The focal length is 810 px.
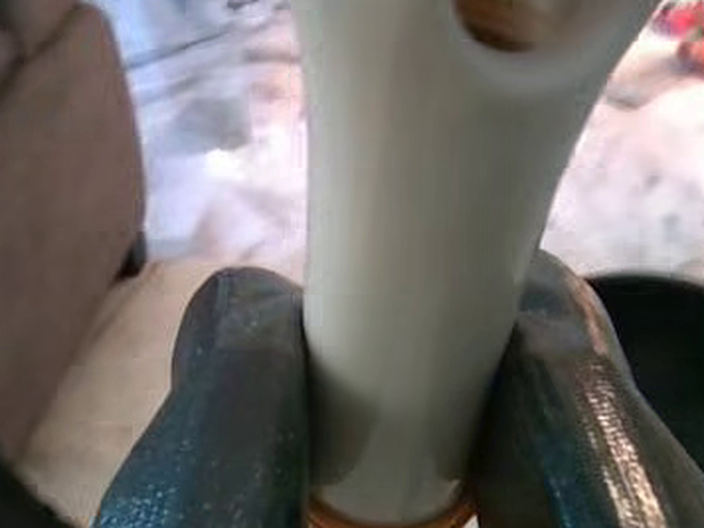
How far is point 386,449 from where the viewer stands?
0.273 feet

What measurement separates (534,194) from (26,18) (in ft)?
3.425

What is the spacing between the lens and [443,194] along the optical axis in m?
0.069

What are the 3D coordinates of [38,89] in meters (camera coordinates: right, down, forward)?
(-0.385, -0.214, 0.984)

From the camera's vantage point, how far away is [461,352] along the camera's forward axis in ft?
0.248

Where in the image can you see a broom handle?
(424,167)

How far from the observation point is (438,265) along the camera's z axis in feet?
0.233

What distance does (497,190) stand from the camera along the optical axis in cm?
7.2

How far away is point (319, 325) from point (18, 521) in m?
0.828

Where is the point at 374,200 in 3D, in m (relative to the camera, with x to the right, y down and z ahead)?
(0.002, -0.005, 0.069)

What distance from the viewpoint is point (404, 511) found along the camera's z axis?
88mm

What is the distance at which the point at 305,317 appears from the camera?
0.273 ft

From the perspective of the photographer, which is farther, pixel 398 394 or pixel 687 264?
pixel 687 264

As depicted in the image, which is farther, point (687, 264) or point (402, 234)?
point (687, 264)

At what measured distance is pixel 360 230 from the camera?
0.232 ft

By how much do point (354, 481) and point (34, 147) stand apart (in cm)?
97.2

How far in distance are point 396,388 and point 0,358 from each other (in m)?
0.942
